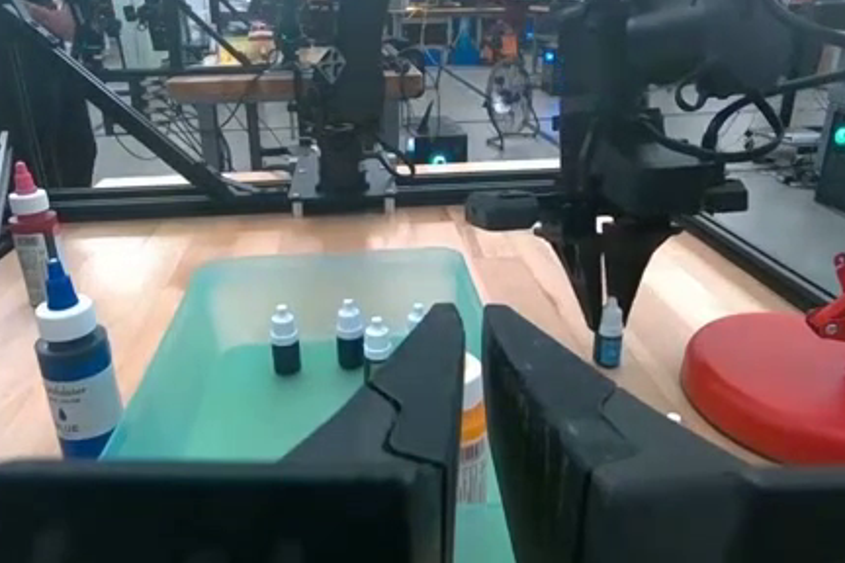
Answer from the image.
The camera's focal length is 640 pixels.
Question: With the wrist camera held in place, toward which side should the red-capped bottle at 32,223 be moved to centre it horizontally in the image?
[1] right [2] left
Answer: 1

Question: From the red-capped bottle at 32,223 to the tall blue bottle at 71,348: what is the 3D move in camera-relative left/right, up/down and forward/back?
[1] left 8 centimetres, down 6 centimetres, back 10 centimetres [2] right 8 centimetres, up 6 centimetres, back 10 centimetres [3] left 8 centimetres, up 6 centimetres, back 10 centimetres [4] right 8 centimetres, down 6 centimetres, back 10 centimetres
Answer: 4

Question: If the robot picked up the red lamp, would it need to carry it left or right to reach the red-capped bottle at 32,223?
[1] left [2] right
Answer: 1

Question: To avoid the red lamp, does the gripper need to move down or up in the image?
[1] up [2] down
Answer: 1

Question: Moving the gripper 10 centimetres ahead, are its fingertips left short of the red lamp?
[1] No [2] Yes
Answer: 2

